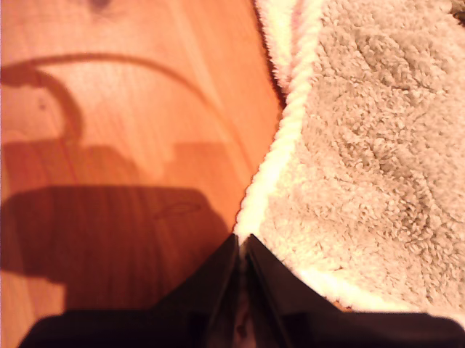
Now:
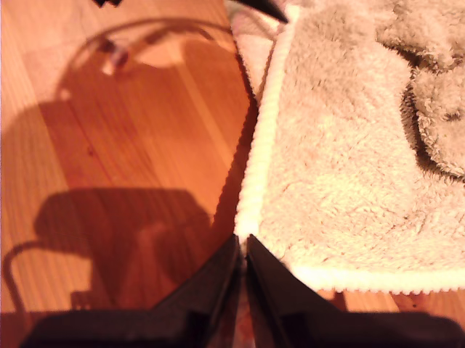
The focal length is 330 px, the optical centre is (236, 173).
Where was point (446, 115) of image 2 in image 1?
out of view
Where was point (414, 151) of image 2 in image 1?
out of view
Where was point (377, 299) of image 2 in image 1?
hidden
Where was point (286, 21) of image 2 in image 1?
out of view
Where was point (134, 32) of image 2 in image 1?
out of view
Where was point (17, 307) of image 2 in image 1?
out of view
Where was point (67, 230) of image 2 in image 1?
out of view
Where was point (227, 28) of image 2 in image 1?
out of view
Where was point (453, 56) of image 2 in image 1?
out of view
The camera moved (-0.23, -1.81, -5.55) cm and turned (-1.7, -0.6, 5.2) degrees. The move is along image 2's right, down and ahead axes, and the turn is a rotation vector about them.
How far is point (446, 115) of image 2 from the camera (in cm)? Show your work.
Match in image 1: out of view, so can't triangulate
Estimated depth ≈ 18.5 cm
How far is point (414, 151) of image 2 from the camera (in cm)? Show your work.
Match in image 1: out of view, so can't triangulate
Estimated depth ≈ 18.9 cm
